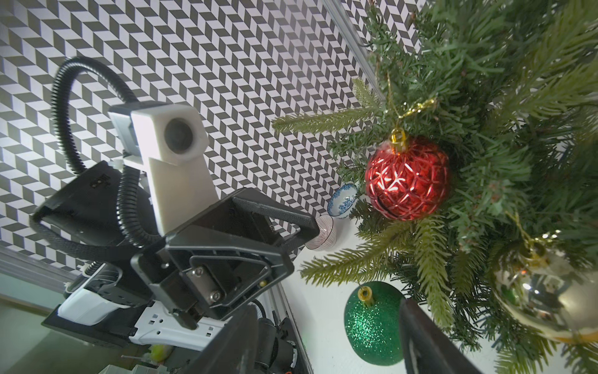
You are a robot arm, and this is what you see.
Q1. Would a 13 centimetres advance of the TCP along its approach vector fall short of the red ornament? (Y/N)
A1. N.

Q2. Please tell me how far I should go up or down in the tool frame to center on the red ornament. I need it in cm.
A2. 3.6 centimetres up.

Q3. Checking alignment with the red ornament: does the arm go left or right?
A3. Right.

